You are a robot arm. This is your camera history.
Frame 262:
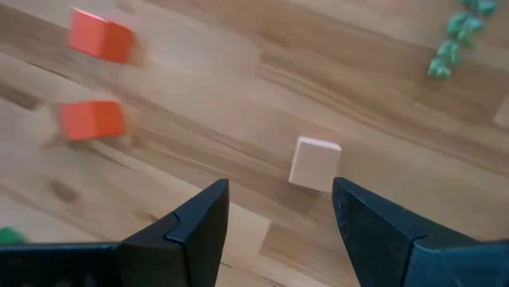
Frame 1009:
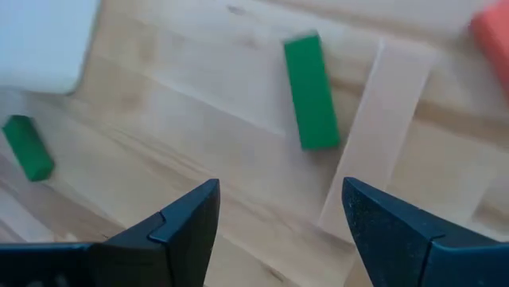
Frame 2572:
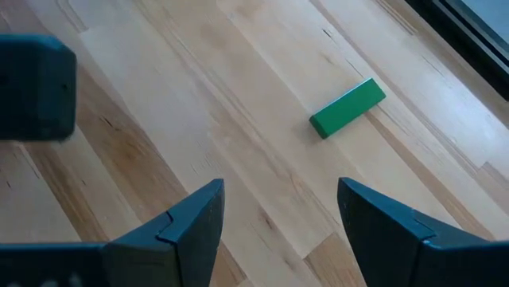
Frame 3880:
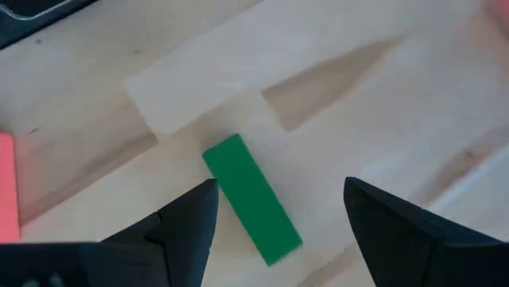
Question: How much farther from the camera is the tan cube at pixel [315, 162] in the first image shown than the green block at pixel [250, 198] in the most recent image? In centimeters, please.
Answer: 2.8cm.

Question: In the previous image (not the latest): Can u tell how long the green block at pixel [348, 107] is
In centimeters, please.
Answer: 7.7cm.

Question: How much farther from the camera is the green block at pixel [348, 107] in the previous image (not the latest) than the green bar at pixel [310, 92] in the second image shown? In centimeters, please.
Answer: 7.5cm.

